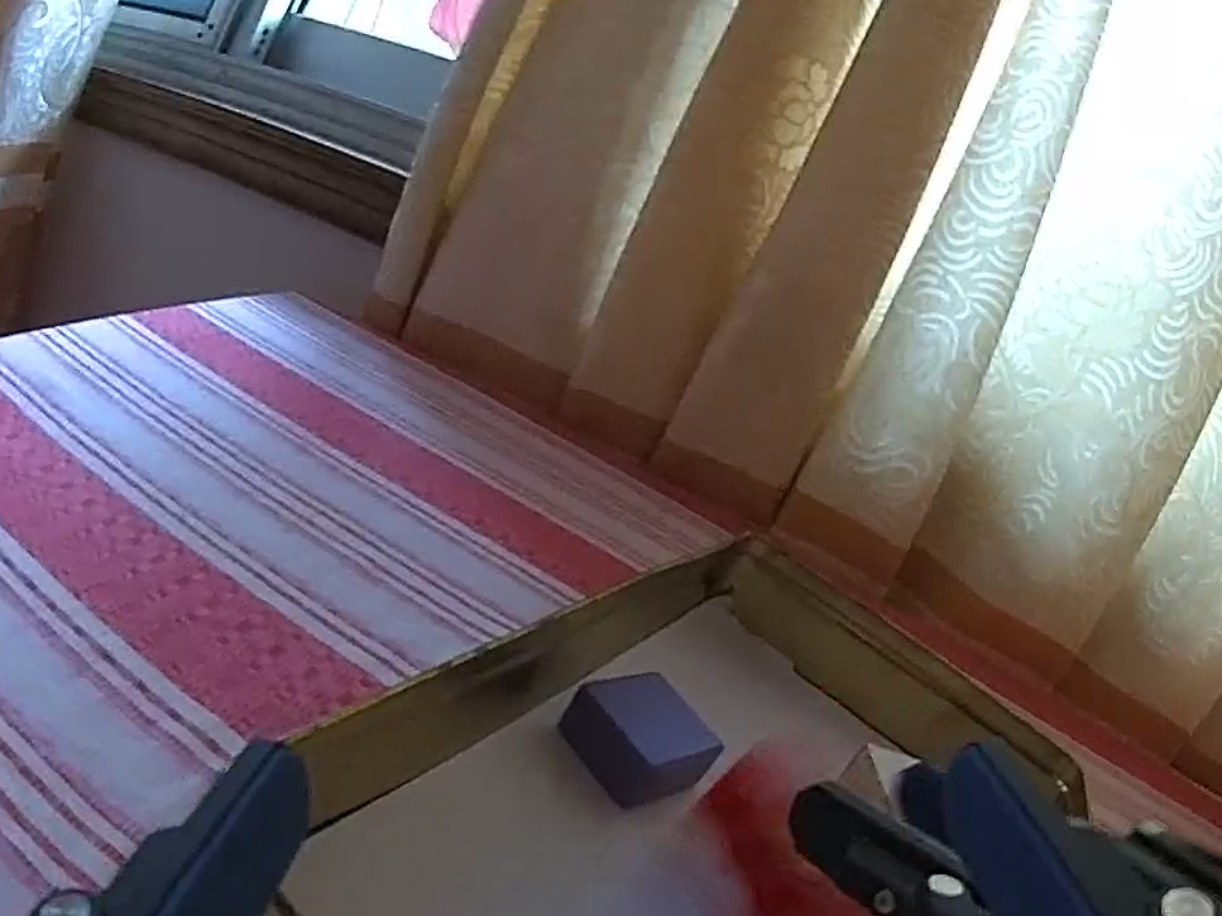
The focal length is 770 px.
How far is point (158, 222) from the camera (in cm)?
58.3
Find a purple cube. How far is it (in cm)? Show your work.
Location: (635, 730)
Edges: (591, 682), (682, 789)
Apparent size = sqrt((682 - 591)**2 + (789 - 682)**2) = 140 px
Real size ~ 4.4 cm
Depth = focal length * real size / apparent size = 770 * 4.4 / 140 = 24.2 cm
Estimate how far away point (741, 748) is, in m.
0.278
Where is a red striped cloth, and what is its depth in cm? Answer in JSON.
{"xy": [277, 524], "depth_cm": 27.5}
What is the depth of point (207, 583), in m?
0.228
